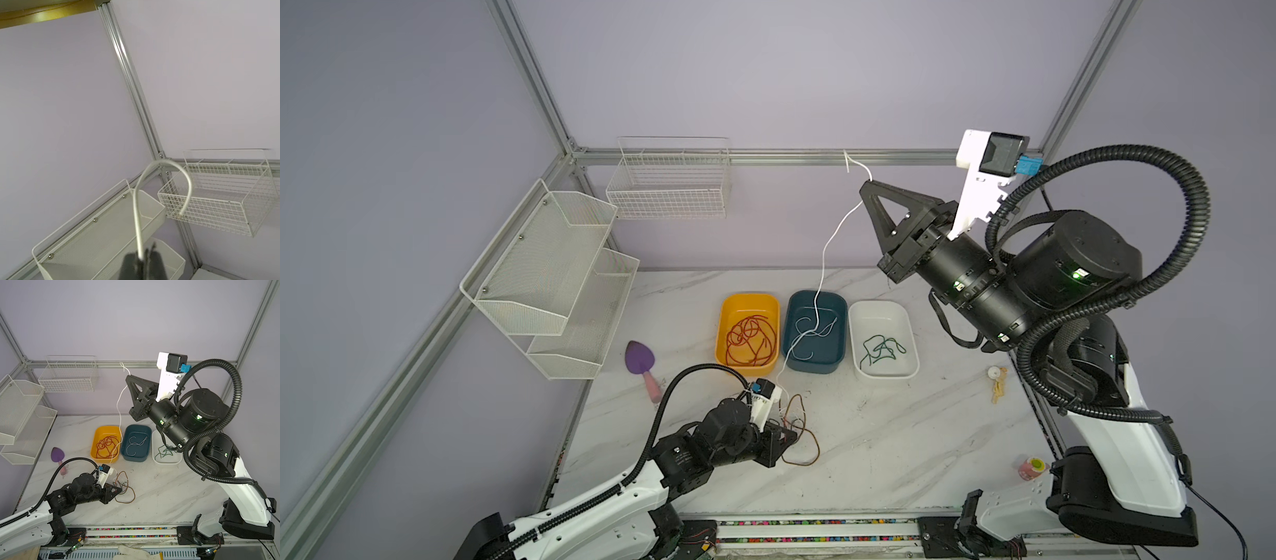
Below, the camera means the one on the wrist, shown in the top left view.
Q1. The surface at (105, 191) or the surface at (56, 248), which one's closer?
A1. It looks like the surface at (56, 248) is nearer.

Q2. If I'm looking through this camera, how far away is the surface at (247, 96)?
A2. I'd say 0.639 m.

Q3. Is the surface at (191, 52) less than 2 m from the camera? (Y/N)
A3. Y

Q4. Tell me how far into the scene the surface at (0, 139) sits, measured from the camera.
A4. Around 0.646 m.

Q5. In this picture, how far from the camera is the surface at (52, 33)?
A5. 0.732 m.

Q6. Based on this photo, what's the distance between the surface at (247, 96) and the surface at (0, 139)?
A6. Roughly 0.611 m in a straight line.

